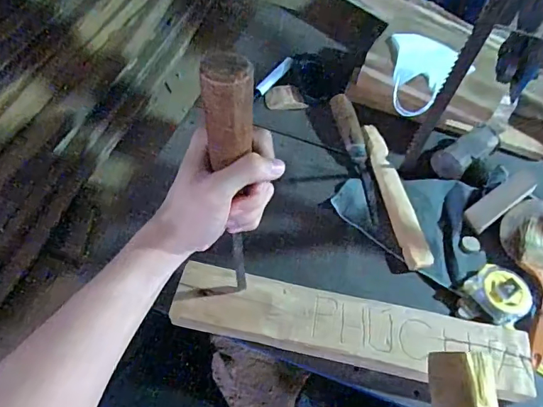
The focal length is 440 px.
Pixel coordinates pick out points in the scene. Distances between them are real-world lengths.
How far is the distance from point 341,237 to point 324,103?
9.05 inches

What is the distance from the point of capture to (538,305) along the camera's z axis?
0.54 meters

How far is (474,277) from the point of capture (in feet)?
1.81

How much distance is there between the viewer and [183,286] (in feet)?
1.60

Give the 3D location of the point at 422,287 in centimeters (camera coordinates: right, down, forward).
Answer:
(19.3, 10.7, 56.4)

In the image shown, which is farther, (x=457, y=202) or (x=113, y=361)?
(x=457, y=202)

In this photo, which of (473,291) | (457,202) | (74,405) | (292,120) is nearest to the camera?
(74,405)

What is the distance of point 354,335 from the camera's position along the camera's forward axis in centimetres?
48.8

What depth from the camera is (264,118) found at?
68.7 centimetres

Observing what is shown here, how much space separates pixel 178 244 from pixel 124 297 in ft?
0.17

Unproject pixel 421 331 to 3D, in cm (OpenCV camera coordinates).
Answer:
(16.8, 14.3, 49.5)

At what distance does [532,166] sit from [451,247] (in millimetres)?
231

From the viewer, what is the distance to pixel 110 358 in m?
0.33

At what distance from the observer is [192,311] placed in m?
0.48

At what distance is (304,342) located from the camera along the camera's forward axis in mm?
482

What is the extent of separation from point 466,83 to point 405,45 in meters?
0.11

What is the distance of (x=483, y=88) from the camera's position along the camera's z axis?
24.88 inches

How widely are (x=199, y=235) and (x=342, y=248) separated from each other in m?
0.31

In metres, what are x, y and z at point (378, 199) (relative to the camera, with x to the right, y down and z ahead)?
(0.150, -0.006, 0.621)

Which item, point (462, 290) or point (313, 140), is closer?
point (462, 290)

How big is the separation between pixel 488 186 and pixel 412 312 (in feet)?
0.77

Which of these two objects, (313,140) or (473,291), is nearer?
(473,291)

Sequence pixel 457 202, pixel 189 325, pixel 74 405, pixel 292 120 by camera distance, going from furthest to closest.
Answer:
pixel 292 120
pixel 457 202
pixel 189 325
pixel 74 405
